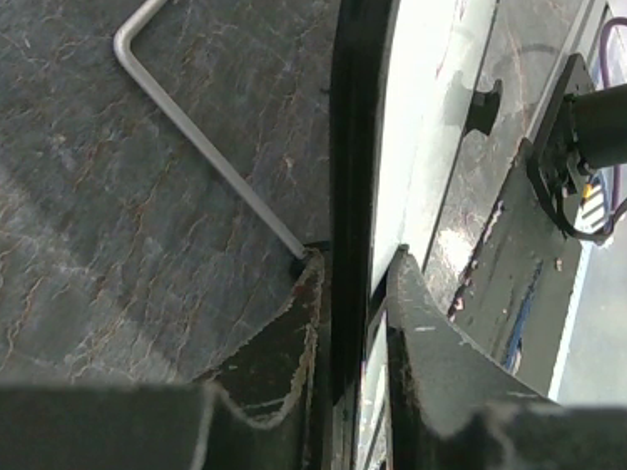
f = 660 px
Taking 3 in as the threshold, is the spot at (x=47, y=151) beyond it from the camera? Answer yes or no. yes
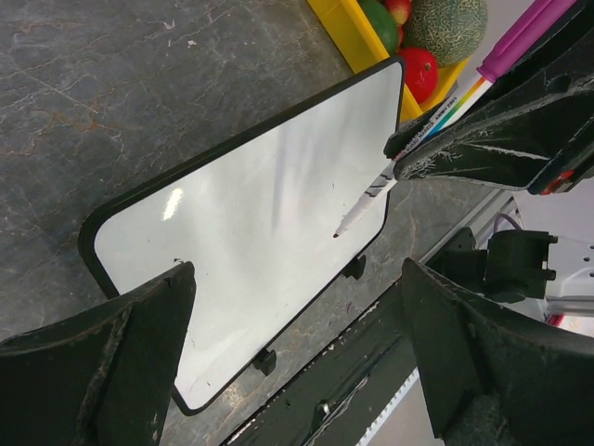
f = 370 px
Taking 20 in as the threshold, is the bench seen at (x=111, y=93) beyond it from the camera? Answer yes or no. no
